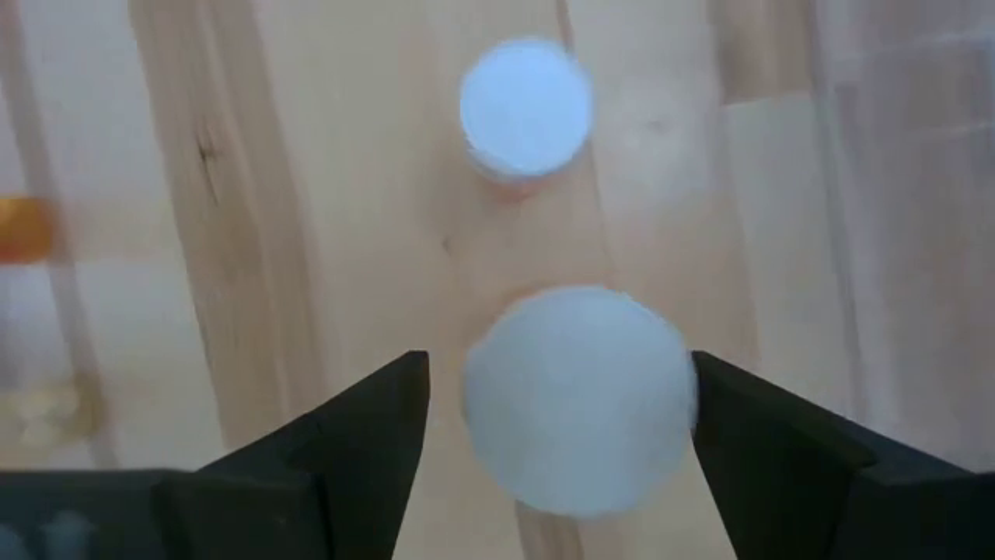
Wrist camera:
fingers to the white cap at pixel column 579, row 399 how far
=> Close to 1.2 centimetres.
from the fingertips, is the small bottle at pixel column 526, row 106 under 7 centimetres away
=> Yes
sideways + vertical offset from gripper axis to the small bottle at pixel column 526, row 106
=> Go 0.5 centimetres left and 5.3 centimetres up.
